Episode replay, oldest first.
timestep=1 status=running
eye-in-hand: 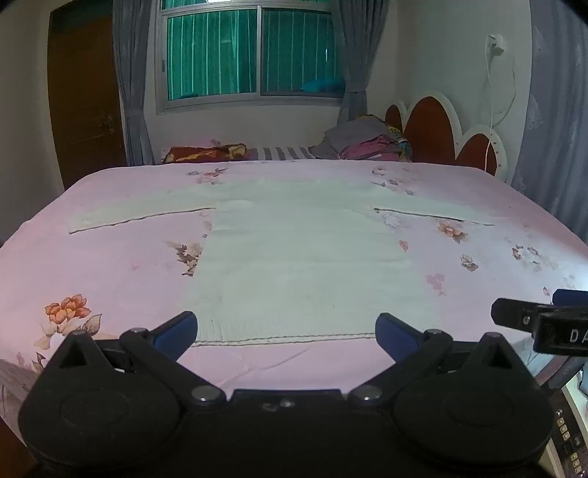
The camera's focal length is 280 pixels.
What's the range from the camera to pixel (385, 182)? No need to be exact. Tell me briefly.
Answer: 79 cm or so.
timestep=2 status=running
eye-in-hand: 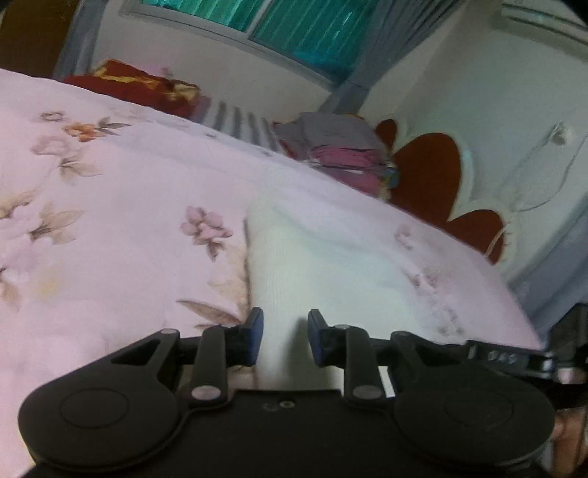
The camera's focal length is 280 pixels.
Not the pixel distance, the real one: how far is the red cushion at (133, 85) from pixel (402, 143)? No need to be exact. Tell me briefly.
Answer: Best guess: 153 cm.
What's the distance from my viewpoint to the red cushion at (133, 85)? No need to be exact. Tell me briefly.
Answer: Close to 83 cm.
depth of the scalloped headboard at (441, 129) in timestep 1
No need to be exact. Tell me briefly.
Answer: Roughly 143 cm.
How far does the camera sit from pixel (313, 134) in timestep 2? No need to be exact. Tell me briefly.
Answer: 140 cm or so.
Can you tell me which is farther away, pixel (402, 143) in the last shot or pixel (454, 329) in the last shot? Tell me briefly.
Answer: Farther: pixel (402, 143) in the last shot
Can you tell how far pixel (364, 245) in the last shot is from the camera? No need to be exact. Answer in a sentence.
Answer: Pixel (364, 245) in the last shot sits about 38 cm away.
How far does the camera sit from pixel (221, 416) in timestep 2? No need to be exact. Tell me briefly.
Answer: Roughly 5 cm.
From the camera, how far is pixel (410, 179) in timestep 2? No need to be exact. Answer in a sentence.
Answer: The depth is 143 cm.
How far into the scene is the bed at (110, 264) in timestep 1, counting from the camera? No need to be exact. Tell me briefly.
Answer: About 42 cm from the camera.
